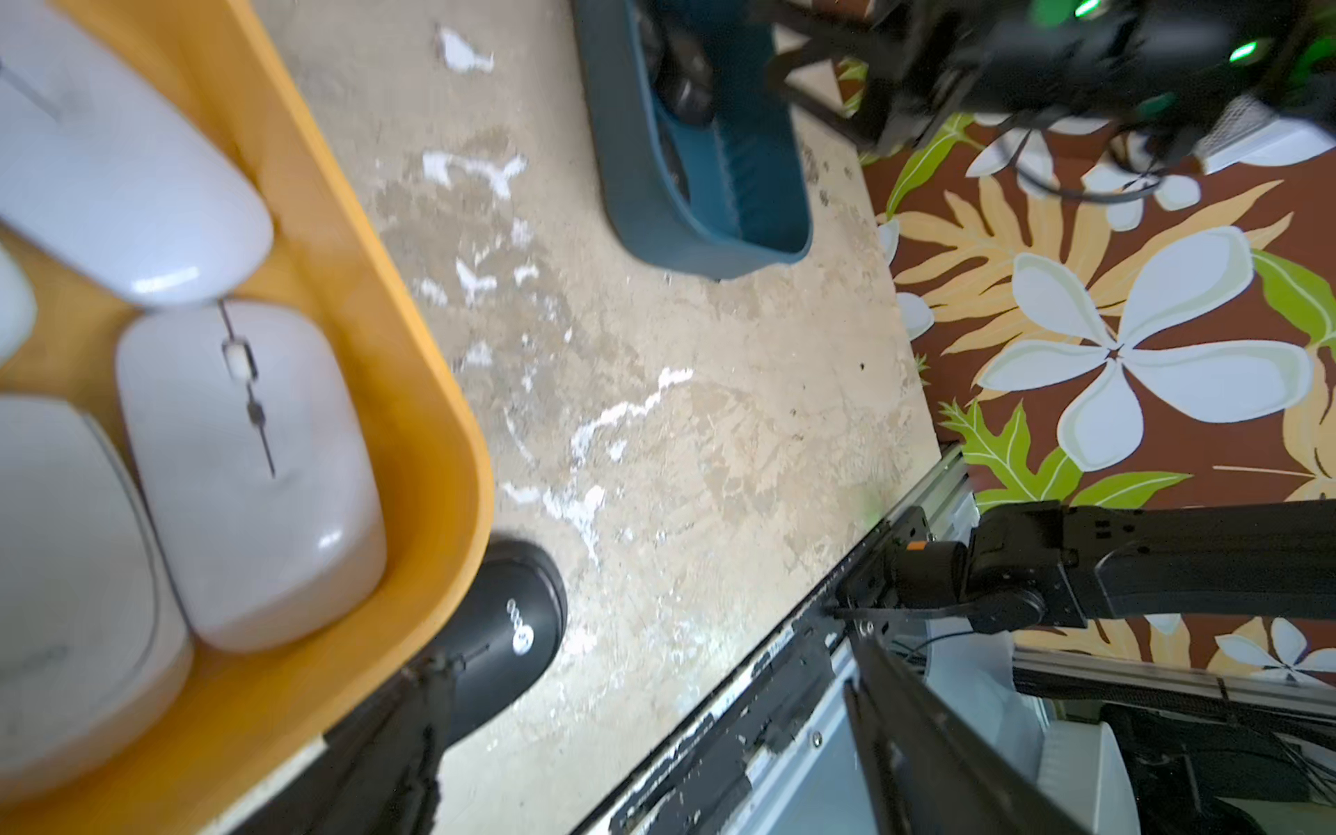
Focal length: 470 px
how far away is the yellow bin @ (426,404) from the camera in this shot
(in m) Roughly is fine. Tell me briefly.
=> Seen from the camera, the yellow bin @ (426,404) lies at a depth of 0.16 meters.
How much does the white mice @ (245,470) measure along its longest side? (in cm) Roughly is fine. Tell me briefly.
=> At full length, the white mice @ (245,470) measures close to 11 centimeters.
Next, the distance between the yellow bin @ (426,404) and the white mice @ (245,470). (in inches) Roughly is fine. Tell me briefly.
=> The Euclidean distance from the yellow bin @ (426,404) to the white mice @ (245,470) measures 2 inches.
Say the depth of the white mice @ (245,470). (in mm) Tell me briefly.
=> The white mice @ (245,470) appears at a camera distance of 147 millimeters.
